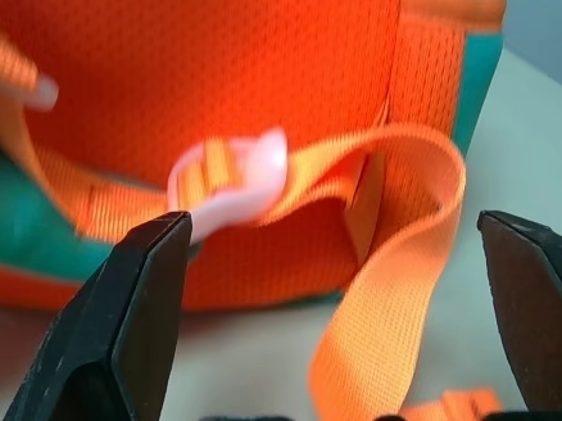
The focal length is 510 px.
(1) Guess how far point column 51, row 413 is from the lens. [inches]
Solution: 2.7 in
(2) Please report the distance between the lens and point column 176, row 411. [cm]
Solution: 15.4 cm
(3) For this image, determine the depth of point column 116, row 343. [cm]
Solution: 8.1 cm
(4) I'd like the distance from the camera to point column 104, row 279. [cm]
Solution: 9.4 cm
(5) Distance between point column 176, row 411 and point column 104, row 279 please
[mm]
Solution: 77 mm
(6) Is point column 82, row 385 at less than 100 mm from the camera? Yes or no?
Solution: yes
